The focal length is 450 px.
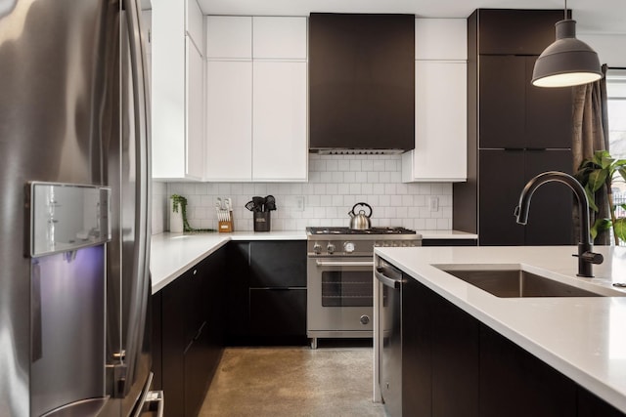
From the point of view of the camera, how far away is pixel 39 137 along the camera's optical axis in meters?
0.59

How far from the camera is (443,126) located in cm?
366

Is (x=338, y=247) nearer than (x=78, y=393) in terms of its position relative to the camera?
No

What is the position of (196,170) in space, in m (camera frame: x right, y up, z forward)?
(-0.87, 0.28, 3.32)

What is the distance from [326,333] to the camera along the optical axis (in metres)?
3.39

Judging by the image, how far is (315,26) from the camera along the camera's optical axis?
3.55m

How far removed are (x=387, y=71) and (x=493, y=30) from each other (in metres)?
0.86

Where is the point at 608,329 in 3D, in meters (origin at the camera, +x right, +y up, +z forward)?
(0.55, -0.23, 0.83)

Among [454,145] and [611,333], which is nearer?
[611,333]

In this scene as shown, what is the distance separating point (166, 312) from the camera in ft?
5.27

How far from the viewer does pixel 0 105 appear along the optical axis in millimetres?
529

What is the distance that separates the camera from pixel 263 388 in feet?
8.80

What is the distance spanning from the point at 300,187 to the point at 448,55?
5.40 ft

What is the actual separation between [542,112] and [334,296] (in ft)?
7.11

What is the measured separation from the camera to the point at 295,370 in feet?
9.75

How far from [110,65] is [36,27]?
18 cm

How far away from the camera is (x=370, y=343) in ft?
11.4

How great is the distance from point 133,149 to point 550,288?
55.3 inches

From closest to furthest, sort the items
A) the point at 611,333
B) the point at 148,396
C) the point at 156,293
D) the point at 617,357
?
1. the point at 617,357
2. the point at 611,333
3. the point at 148,396
4. the point at 156,293

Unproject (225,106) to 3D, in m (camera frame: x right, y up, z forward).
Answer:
(-0.70, 0.82, 3.58)

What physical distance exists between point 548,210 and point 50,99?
11.8ft

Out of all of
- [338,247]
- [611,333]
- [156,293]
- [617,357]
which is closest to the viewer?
[617,357]
